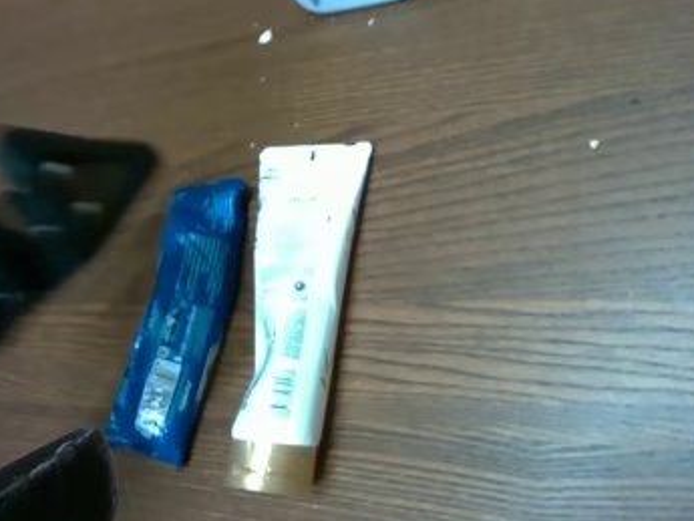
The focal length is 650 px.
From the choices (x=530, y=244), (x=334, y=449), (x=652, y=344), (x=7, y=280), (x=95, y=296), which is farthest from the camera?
(x=95, y=296)

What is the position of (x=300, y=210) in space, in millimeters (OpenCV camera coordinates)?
(-27, -32, 412)

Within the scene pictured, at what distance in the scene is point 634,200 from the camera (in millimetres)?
334

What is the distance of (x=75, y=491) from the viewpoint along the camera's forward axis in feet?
0.302

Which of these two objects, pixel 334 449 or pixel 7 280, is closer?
pixel 7 280

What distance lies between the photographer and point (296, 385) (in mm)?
366

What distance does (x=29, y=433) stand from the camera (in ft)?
1.674

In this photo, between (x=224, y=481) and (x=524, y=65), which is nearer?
(x=524, y=65)

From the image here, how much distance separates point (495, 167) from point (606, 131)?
0.219ft

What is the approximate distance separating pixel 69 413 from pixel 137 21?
1.075ft

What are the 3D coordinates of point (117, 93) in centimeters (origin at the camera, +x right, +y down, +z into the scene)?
(-19.0, -14.1, 56.5)

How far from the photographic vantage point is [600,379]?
1.057ft

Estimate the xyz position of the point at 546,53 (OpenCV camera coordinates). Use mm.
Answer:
(122, -127, 381)

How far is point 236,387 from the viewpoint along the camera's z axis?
431 mm

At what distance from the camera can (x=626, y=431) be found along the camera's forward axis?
0.310 metres

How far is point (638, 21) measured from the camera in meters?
0.357

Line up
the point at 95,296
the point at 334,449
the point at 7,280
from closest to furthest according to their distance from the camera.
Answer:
the point at 7,280 → the point at 334,449 → the point at 95,296

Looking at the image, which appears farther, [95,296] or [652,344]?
[95,296]

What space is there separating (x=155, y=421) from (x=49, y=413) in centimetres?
13.1

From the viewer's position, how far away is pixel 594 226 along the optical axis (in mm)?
342

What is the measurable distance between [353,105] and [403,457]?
22.9cm

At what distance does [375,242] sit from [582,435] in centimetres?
16.6

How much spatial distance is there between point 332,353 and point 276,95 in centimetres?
19.8
